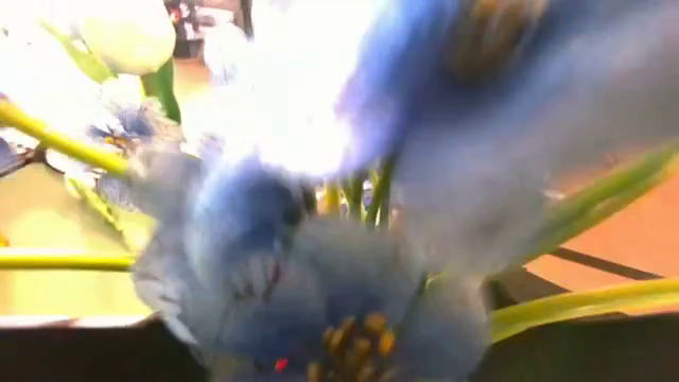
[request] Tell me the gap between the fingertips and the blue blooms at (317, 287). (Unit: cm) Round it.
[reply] 5
